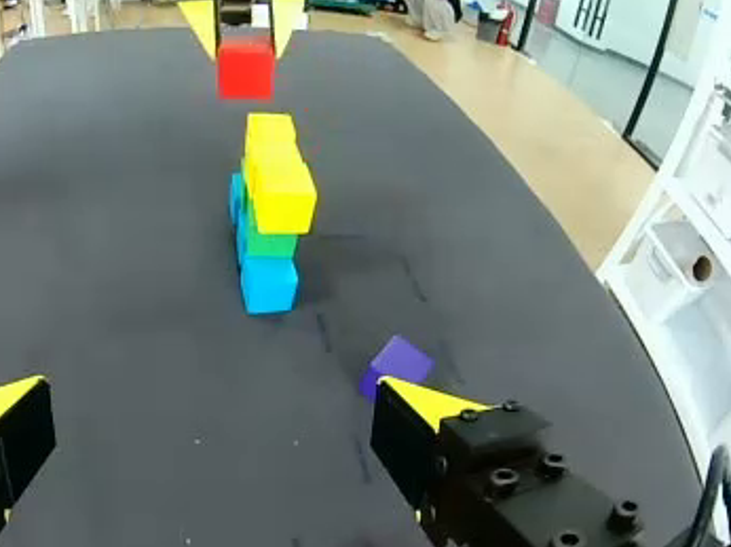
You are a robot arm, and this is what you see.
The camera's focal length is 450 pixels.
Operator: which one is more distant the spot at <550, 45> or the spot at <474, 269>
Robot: the spot at <550, 45>
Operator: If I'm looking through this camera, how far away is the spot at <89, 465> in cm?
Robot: Estimated at 18.7 centimetres.
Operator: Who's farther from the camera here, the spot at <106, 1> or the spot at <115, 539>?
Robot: I'd go with the spot at <106, 1>.
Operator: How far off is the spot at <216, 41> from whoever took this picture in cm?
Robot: 21.2 centimetres from the camera.
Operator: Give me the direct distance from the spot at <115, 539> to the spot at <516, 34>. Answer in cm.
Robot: It's about 529.9 centimetres.
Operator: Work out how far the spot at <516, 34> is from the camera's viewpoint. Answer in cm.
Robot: About 430.5 centimetres from the camera.
